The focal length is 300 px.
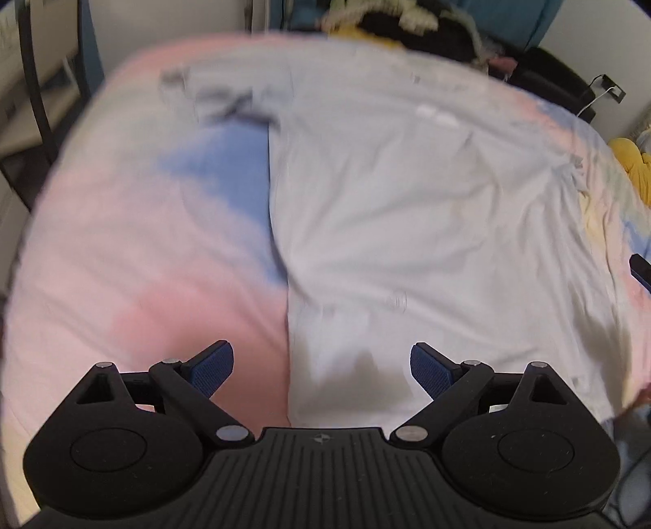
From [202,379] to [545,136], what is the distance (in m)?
0.798

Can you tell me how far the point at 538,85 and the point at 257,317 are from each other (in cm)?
142.4

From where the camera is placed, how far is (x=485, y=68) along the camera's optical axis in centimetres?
104.1

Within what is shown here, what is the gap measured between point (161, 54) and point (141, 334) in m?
0.502

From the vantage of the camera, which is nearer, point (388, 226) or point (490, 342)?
point (490, 342)

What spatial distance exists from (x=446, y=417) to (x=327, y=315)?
6.95 inches

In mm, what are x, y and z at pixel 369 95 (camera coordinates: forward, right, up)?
(408, 74, 273)

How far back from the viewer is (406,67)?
1.671 ft

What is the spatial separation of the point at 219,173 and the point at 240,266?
0.116 metres

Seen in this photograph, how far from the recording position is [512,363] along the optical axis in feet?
0.782

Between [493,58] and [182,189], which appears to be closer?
[182,189]

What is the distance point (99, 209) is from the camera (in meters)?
0.249

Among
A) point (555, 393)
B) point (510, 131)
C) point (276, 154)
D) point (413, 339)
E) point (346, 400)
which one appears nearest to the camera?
point (555, 393)

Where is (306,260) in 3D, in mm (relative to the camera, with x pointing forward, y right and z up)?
(257, -12, 10)

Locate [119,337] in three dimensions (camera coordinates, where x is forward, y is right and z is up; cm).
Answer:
(19.5, -15.7, -5.0)

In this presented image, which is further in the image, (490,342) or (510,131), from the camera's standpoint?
(510,131)

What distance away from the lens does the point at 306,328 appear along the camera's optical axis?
0.229 metres

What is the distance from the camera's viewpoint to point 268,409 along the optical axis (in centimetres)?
19.5

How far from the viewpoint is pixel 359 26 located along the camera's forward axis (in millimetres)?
967

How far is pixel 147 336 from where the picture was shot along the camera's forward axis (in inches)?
7.92

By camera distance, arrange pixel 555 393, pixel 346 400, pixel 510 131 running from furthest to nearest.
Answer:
pixel 510 131 → pixel 346 400 → pixel 555 393

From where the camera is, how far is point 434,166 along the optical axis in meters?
0.347

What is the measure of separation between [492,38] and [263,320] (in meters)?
2.057
